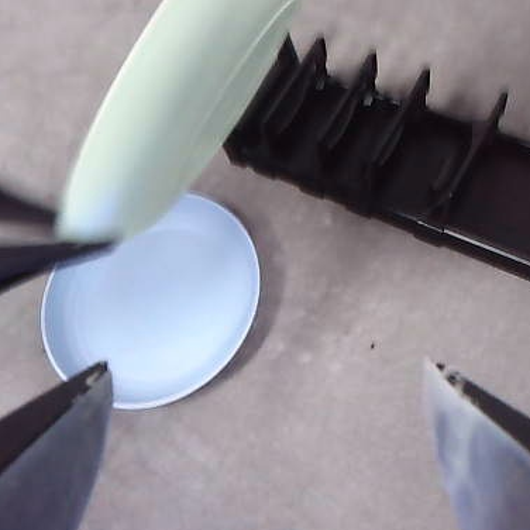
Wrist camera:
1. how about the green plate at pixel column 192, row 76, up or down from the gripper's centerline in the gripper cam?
Up
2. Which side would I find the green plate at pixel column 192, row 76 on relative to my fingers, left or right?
Left
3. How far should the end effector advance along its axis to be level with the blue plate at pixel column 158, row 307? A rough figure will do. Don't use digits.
Three hundred ninety-seven millimetres
